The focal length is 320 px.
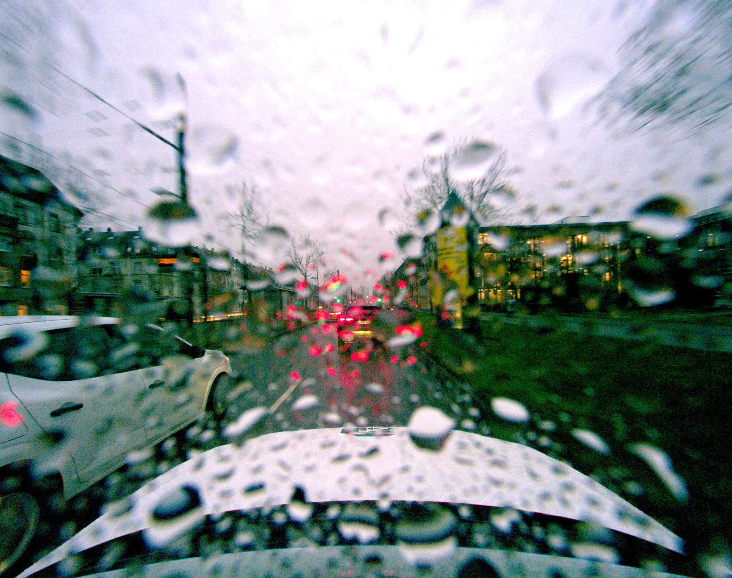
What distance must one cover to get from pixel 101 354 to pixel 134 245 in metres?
67.8

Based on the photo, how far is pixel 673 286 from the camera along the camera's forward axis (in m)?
20.7

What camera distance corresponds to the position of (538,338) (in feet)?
33.9

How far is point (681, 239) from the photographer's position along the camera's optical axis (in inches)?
778

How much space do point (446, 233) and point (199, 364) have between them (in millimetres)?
9002

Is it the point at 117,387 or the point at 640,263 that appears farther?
the point at 640,263

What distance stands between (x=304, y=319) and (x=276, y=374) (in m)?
19.7

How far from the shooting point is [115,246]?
189ft

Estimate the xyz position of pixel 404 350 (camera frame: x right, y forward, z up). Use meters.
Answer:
(1.22, 10.27, -1.97)

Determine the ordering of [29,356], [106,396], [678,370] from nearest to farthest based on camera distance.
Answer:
[29,356] → [106,396] → [678,370]

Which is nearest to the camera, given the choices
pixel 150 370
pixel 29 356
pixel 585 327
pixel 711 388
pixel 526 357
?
pixel 29 356

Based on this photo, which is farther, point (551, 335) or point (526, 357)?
point (551, 335)

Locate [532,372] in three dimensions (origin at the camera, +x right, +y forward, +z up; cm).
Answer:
(300, 575, -150)

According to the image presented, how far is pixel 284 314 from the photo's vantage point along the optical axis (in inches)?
796

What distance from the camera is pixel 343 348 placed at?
10282mm

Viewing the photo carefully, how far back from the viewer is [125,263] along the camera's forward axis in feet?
186

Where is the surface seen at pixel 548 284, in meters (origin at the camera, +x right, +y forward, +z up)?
(20.16, 35.79, 0.40)

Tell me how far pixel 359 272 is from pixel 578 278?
27.7m

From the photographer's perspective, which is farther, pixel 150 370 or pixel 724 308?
pixel 724 308

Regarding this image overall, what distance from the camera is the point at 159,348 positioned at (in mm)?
3267

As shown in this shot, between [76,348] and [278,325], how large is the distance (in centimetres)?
1705

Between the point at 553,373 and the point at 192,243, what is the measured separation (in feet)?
32.3

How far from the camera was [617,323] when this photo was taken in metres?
13.6
